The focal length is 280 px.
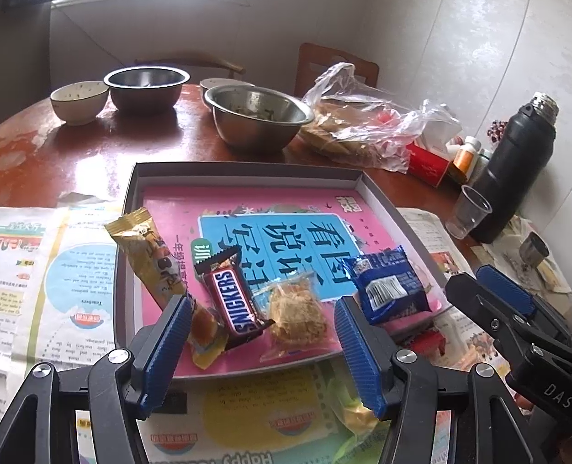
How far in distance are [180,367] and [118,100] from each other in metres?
0.448

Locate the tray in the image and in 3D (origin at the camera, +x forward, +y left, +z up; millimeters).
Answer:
(244, 170), at (322, 48, 71)

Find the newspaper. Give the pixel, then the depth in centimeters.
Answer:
[226,462], 13.5 centimeters

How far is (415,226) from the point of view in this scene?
0.394 meters

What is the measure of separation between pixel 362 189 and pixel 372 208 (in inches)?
1.31

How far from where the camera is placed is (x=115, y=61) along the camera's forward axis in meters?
0.915

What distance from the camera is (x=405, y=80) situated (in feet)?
3.348

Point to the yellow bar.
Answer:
(155, 266)

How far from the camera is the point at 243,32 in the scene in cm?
105.1

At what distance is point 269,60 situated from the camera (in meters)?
1.197

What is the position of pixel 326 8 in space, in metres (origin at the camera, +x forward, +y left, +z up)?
(1.061, -0.226, 1.099)

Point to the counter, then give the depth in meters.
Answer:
[43,143], 0.305 meters

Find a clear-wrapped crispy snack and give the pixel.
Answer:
(297,312)

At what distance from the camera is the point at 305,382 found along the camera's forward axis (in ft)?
0.635

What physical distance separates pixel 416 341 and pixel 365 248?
0.125 meters

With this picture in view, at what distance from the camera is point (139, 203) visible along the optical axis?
25.6 centimetres

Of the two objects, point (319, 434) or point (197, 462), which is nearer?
point (197, 462)

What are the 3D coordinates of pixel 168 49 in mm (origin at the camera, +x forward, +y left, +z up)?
(985, 508, 820)

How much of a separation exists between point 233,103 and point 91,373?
0.458 metres

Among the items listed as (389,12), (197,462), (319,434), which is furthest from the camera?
(389,12)

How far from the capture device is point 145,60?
3.178ft

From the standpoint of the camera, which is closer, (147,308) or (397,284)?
(147,308)

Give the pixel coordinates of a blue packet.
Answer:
[390, 287]
